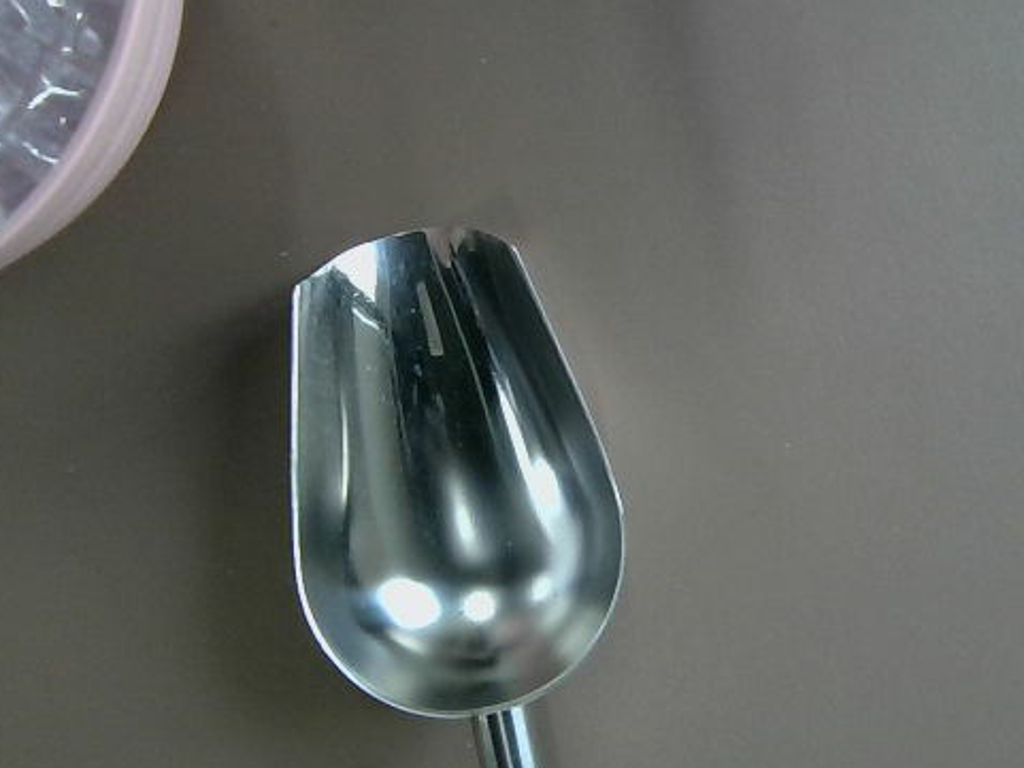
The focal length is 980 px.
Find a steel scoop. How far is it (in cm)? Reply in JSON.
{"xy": [460, 539], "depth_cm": 30.8}
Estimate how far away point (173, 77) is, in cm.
31.7
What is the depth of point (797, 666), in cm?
34.4
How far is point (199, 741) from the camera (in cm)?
33.3
